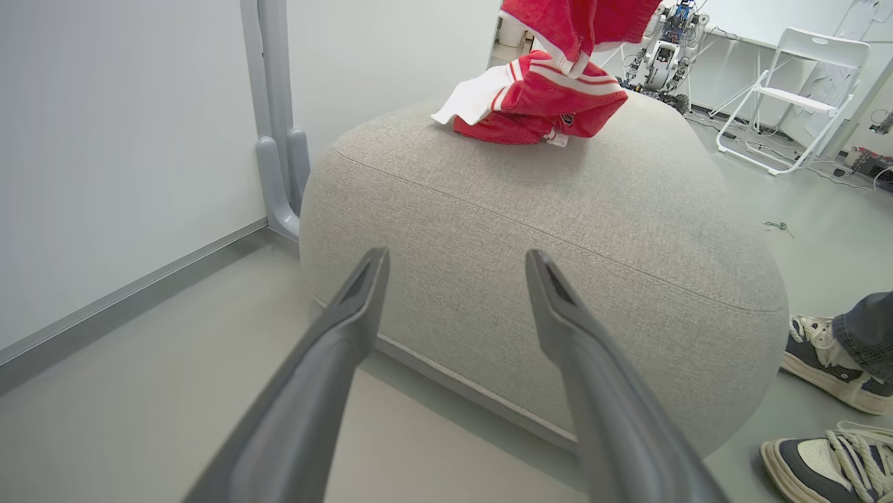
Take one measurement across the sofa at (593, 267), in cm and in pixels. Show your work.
True size ≈ 52.2 cm
Edge pixels: (299, 240), (784, 285)
Size in pixels = √((784 − 299)² + (285 − 240)²) = 487 px
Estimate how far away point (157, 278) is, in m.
0.514
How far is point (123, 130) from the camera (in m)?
0.402
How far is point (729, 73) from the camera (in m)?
2.903
